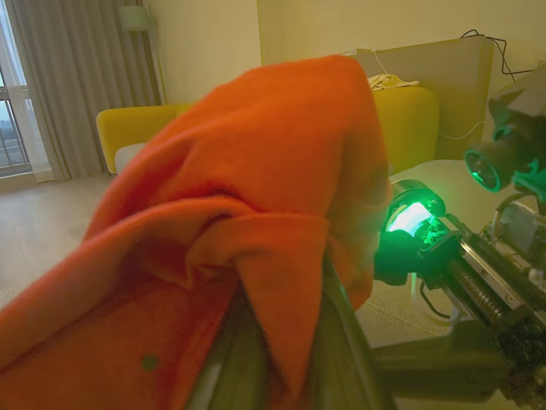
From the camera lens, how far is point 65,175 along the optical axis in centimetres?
332.2

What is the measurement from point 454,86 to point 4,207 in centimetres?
322.6

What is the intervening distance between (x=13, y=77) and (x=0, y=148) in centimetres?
70.5

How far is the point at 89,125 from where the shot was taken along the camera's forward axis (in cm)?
332.8

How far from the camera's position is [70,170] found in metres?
3.33

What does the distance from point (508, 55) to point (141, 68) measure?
3.61m

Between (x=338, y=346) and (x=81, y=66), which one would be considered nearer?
(x=338, y=346)

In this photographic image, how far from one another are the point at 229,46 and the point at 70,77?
1.79 metres

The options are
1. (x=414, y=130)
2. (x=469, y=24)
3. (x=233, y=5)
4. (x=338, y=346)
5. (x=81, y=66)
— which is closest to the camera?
(x=338, y=346)

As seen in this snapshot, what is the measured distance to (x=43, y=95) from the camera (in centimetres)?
305.4

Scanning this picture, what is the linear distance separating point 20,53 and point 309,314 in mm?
3997

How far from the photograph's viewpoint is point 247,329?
0.07 meters

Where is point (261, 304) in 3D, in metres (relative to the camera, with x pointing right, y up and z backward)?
(-0.003, -0.023, -0.070)

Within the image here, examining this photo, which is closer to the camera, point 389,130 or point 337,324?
point 337,324

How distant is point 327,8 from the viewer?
217.0 cm

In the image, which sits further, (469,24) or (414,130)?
(469,24)

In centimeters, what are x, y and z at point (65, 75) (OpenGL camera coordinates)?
(-213.8, 133.6, -313.6)

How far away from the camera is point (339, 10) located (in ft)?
6.89

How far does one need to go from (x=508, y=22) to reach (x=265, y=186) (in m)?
2.00

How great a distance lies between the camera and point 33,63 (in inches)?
116.67

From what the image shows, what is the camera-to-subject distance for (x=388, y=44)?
6.243 ft

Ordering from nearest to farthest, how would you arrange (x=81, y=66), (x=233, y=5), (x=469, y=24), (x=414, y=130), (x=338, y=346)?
(x=338, y=346), (x=414, y=130), (x=469, y=24), (x=233, y=5), (x=81, y=66)

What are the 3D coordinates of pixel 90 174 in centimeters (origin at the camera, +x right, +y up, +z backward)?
(-201.1, 34.2, -341.7)
